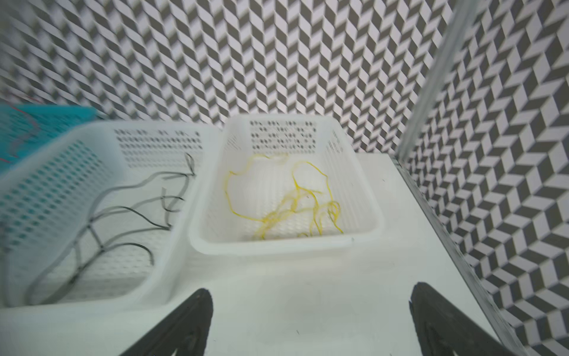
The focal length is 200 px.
The nearer to the camera, of point [436, 134] and point [213, 343], is point [213, 343].
The z-distance from the camera to point [83, 112] is 466 mm.
Of the pair point [70, 282] and point [163, 327], the one farther out is point [70, 282].
Point [361, 297] is at a depth of 304 mm.
The estimated depth of point [298, 318] from the camera is 282 mm.
